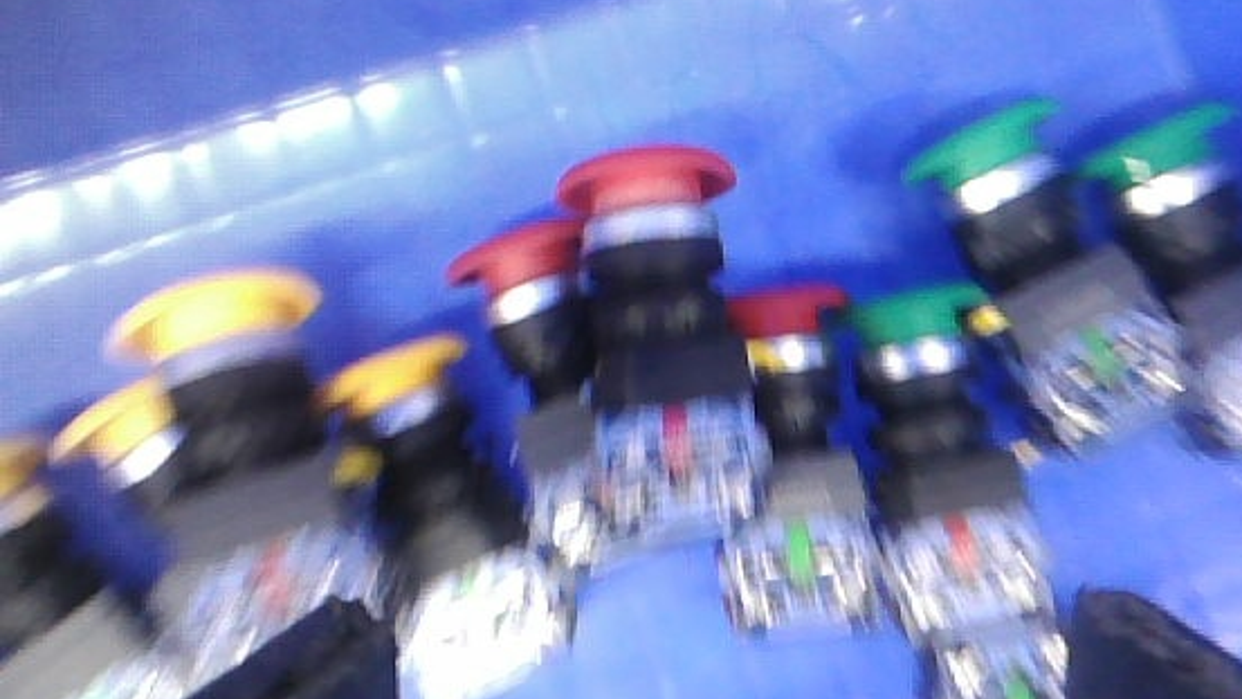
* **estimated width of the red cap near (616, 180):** 11 mm
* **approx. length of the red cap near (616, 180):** 35 mm
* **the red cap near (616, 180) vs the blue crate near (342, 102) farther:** the blue crate
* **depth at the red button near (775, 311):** 239 mm
